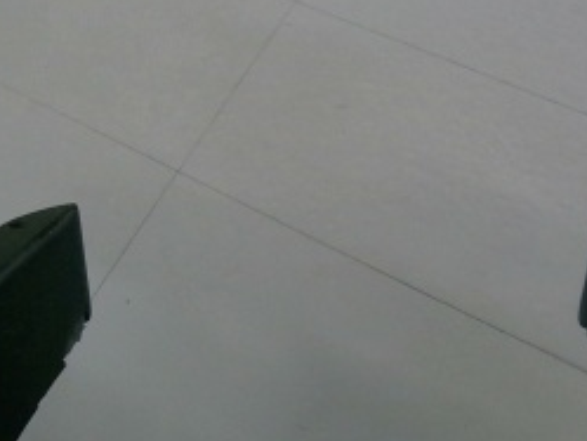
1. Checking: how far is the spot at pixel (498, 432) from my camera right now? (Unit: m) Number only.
0.157
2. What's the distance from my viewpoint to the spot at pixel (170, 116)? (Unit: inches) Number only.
7.7
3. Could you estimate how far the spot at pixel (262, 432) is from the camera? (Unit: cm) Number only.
15.6
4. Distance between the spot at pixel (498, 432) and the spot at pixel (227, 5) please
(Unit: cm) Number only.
18.9
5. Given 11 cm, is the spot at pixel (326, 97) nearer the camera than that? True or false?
false
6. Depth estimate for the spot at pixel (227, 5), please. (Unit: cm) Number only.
21.6
